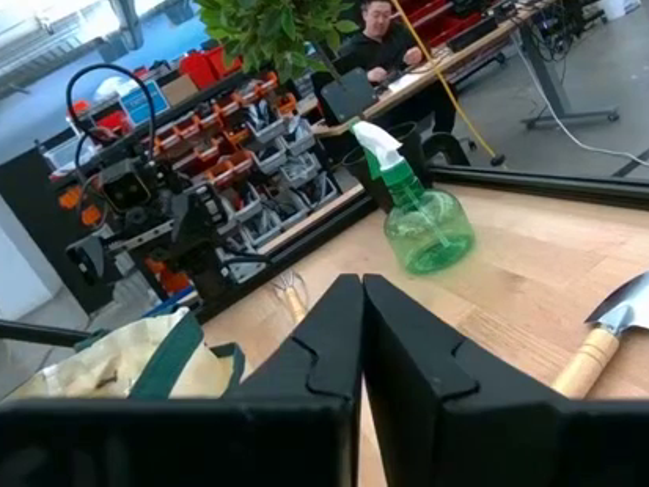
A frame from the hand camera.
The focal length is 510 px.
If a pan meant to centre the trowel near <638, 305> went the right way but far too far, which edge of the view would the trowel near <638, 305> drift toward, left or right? left
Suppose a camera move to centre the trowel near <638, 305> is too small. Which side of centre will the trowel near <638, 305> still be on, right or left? right
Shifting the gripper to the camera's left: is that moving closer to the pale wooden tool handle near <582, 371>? no
